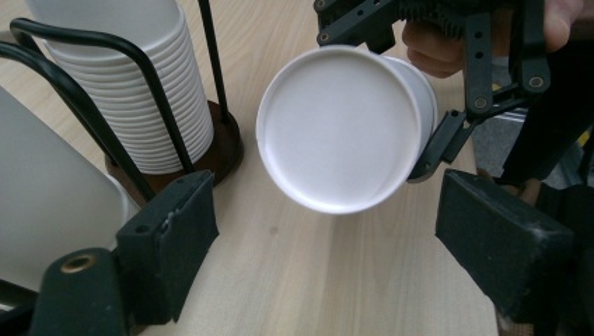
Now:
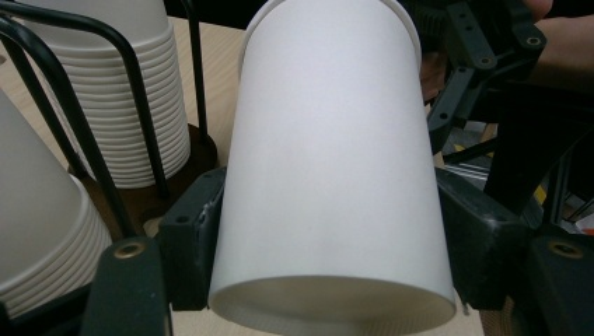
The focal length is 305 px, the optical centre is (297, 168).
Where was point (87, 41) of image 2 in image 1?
[103, 52]
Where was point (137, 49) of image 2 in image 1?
[151, 52]
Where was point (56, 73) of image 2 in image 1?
[81, 99]
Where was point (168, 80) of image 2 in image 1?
[185, 73]
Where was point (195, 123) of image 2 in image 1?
[214, 100]
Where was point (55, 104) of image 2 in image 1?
hidden
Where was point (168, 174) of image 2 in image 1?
[194, 159]
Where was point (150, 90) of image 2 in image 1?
[168, 87]
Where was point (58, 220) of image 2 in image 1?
[103, 226]
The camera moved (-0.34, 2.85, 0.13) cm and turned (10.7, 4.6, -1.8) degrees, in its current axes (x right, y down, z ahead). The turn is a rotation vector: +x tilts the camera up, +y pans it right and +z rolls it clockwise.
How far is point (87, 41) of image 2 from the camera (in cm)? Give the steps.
Match in image 1: (103, 52)
Lens distortion: small
Corrected for the turn = (103, 52) rotated by (-10.7, -4.6, 1.8) degrees = (82, 103)
Disparity in y = 103 - 41 = 62 px
Pixels from centre = 103 - 168 = -65 px
Depth = (focal length · move down - pixels from centre · move ahead) / disparity = (305 · 2.85 - (-65) · 0.13) / 62 = (869.25 - (-8.45)) / 62 = 877.7 / 62 = 14.2 cm
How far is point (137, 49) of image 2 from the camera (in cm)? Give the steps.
Match in image 1: (151, 52)
Lens distortion: small
Corrected for the turn = (151, 52) rotated by (-10.7, -4.6, 1.8) degrees = (131, 105)
Disparity in y = 105 - 49 = 56 px
Pixels from centre = 105 - 168 = -63 px
Depth = (focal length · move down - pixels from centre · move ahead) / disparity = (305 · 2.85 - (-63) · 0.13) / 56 = (869.25 - (-8.19)) / 56 = 877.44 / 56 = 15.7 cm
